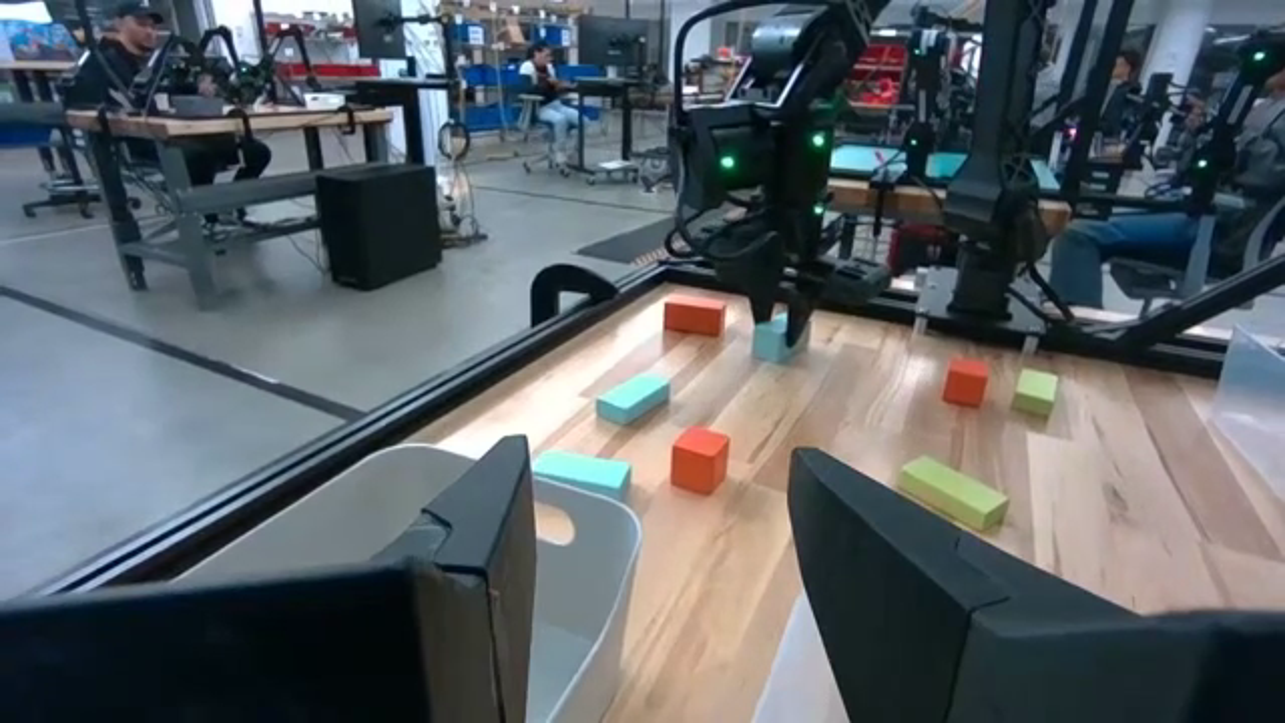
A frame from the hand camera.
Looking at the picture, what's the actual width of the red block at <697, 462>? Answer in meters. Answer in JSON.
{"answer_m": 0.034}
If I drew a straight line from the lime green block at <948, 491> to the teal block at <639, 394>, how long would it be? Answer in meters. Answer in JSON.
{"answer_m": 0.229}
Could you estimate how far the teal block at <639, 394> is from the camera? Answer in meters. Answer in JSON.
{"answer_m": 0.512}
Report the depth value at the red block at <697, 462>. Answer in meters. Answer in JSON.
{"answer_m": 0.415}
